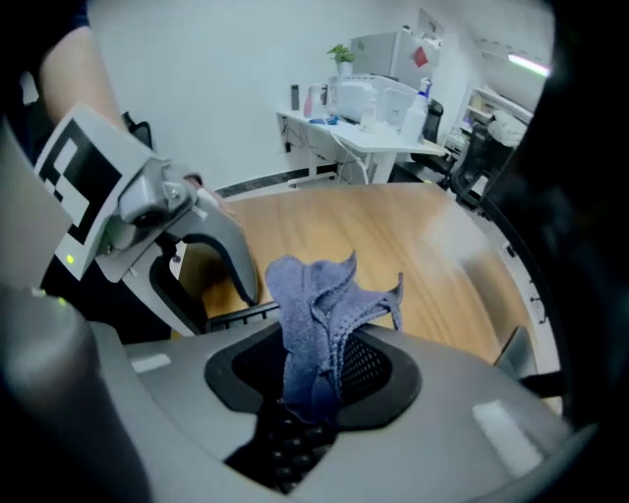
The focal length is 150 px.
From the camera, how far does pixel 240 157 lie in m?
1.190

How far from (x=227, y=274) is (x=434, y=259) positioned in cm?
30.6

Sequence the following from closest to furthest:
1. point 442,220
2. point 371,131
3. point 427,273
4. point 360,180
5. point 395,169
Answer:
point 427,273 < point 442,220 < point 371,131 < point 395,169 < point 360,180

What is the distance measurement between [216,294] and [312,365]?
14.4cm

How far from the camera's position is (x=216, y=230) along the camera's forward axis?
0.105m

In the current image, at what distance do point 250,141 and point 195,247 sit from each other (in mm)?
1381

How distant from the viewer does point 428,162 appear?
4.495ft

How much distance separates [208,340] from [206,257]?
169 millimetres

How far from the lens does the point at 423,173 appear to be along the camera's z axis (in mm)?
1000

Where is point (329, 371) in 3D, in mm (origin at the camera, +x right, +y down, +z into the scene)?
(9, 77, 75)

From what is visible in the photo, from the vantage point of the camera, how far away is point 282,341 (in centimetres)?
8.4

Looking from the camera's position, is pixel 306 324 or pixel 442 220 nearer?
pixel 306 324

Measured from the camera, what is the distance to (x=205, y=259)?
18.4 centimetres

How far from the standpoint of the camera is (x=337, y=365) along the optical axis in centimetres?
7.6

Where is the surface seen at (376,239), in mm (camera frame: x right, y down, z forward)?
(95, -11, 219)

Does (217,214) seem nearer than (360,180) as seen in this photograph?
Yes

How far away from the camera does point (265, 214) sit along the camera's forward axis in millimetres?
244
